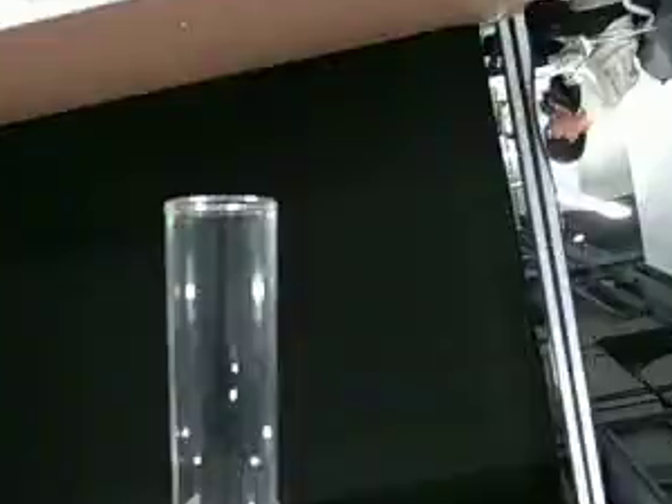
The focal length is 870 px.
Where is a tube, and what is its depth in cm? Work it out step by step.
Position in the image: (220, 240)
Opposite edges: (173, 499), (278, 499)
Size in the image = 278 - 173 = 105 px
Physical size ≈ 1.7 cm
Depth = focal length · physical size / size in the image = 870 · 1.7 / 105 = 14.1 cm
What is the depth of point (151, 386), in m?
1.47
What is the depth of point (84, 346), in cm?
146.3
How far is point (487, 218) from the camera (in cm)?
139.9
